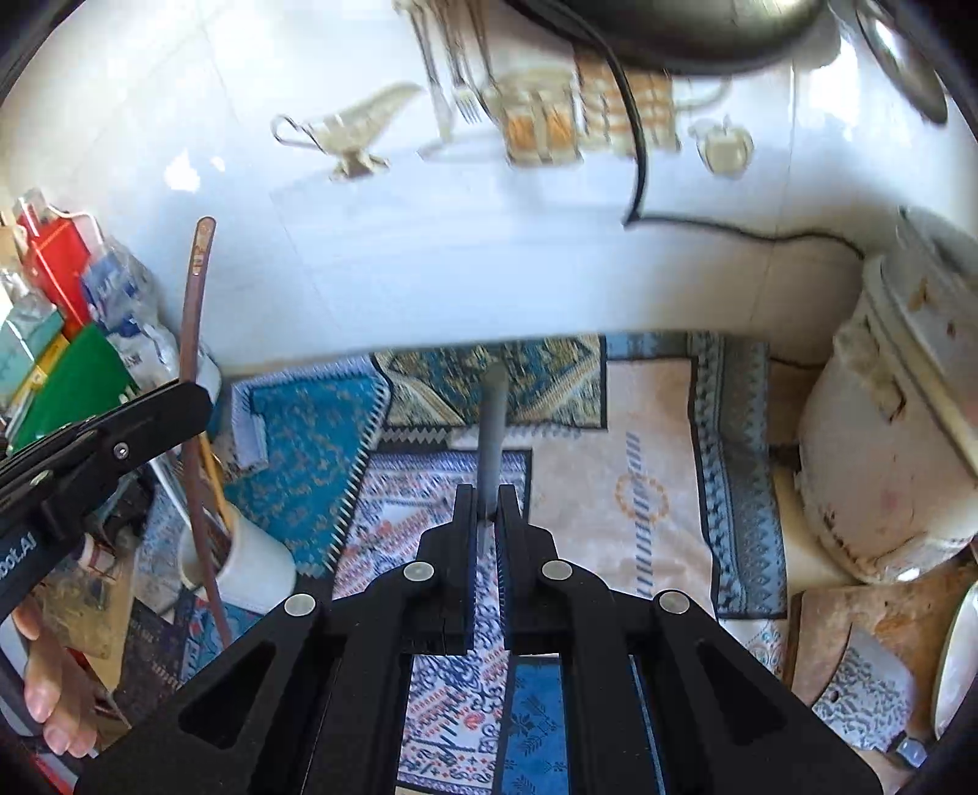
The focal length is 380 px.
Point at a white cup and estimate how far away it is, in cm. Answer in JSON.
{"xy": [256, 578], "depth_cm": 26.1}
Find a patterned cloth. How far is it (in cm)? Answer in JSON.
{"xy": [555, 373], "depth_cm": 37.7}
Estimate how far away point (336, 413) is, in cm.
44.4
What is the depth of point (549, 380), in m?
0.385
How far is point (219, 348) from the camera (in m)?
0.453
